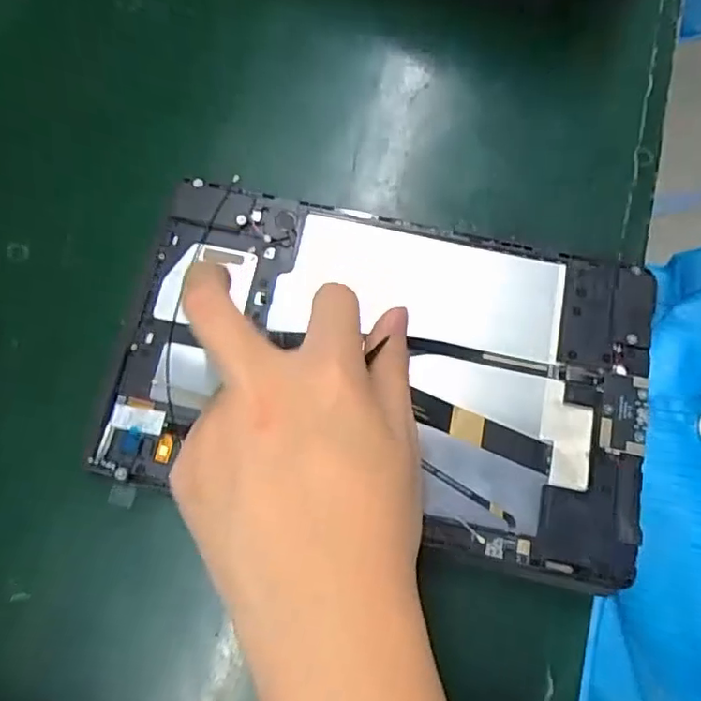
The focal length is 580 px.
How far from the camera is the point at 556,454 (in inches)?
10.43

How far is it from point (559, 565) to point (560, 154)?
229 millimetres

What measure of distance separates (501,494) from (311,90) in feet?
0.82

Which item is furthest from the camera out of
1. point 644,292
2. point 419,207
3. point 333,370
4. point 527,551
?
point 419,207

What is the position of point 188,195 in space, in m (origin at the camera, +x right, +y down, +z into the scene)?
(-0.080, -0.077, 0.289)

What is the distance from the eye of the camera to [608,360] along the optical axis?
27.4 centimetres

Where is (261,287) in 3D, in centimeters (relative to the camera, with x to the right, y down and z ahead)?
(-4.3, -3.1, 28.2)

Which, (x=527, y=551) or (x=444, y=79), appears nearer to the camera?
(x=527, y=551)

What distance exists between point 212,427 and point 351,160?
0.20m

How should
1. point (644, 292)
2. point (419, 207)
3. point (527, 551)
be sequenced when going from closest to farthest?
1. point (527, 551)
2. point (644, 292)
3. point (419, 207)

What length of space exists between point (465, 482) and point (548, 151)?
8.02 inches

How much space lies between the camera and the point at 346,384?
0.20 m

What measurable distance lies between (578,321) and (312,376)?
144mm

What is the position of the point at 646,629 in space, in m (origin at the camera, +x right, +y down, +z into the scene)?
(0.156, 0.147, 0.306)

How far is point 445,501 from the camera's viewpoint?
258mm

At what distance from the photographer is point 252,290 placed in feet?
0.93

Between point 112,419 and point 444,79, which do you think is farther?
point 444,79

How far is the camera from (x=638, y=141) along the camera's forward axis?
0.34m

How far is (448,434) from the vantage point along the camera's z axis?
0.27 m

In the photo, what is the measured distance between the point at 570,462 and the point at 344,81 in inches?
9.71

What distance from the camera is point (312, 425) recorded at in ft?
0.64

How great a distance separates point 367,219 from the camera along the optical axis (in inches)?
11.57

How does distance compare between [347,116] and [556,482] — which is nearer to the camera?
[556,482]
